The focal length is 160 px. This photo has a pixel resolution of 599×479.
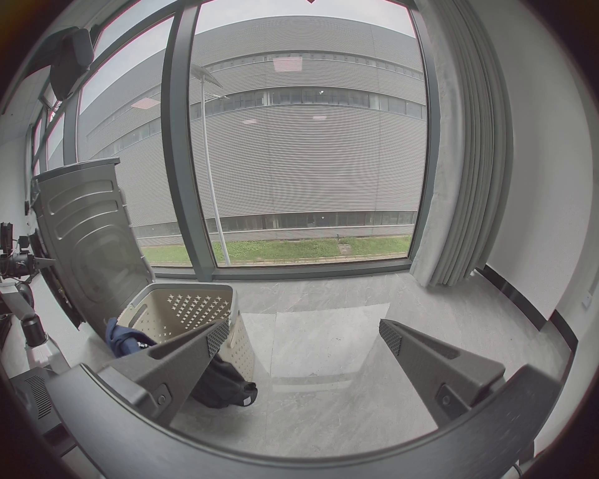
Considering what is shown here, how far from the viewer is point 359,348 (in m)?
0.581

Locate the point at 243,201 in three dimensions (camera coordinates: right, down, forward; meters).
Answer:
(-0.326, -0.218, 0.899)

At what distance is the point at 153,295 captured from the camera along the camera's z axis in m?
0.445

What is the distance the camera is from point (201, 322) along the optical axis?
1.766 ft

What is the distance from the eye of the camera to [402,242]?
1.058 metres

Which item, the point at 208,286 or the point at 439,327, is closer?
the point at 208,286

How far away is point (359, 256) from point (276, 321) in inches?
27.20

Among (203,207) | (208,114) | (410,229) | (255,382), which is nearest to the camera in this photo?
(255,382)

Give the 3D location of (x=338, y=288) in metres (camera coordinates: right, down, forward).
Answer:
(0.234, 0.295, 0.942)

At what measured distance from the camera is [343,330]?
674 mm

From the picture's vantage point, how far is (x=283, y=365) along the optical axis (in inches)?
21.00

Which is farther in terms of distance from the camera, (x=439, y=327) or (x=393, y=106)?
(x=393, y=106)

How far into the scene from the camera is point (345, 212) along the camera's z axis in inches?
37.44

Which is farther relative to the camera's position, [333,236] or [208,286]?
[333,236]

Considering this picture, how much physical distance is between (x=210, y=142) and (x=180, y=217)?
0.442m

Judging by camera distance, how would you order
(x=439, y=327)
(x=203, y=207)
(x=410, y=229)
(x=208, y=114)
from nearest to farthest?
(x=439, y=327) < (x=208, y=114) < (x=203, y=207) < (x=410, y=229)

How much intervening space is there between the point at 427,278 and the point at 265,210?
104.1 centimetres

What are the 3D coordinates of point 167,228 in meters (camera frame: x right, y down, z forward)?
(-0.903, -0.074, 0.921)

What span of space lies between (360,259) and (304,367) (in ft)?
2.571

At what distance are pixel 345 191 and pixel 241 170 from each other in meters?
0.601

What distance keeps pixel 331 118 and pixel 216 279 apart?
1.210 m

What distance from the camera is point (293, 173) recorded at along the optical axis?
0.846 meters

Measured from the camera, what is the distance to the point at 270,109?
69.4 cm
